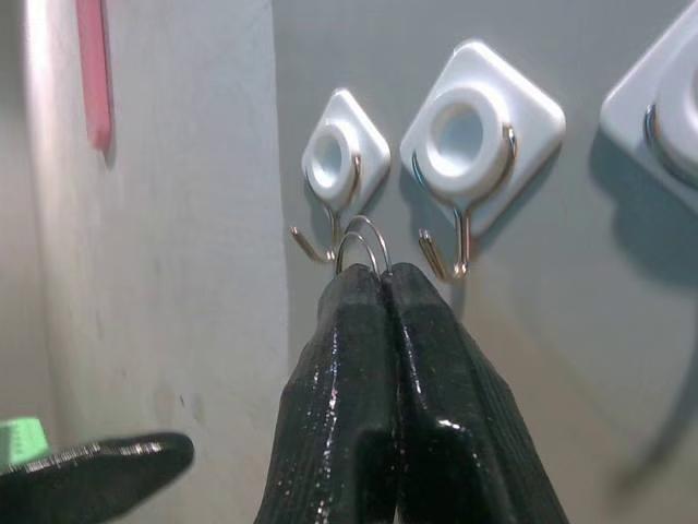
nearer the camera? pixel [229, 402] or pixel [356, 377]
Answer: Pixel [356, 377].
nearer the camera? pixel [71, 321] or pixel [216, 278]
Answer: Pixel [216, 278].
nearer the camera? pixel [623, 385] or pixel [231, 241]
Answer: Pixel [623, 385].
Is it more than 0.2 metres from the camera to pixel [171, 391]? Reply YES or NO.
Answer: YES.
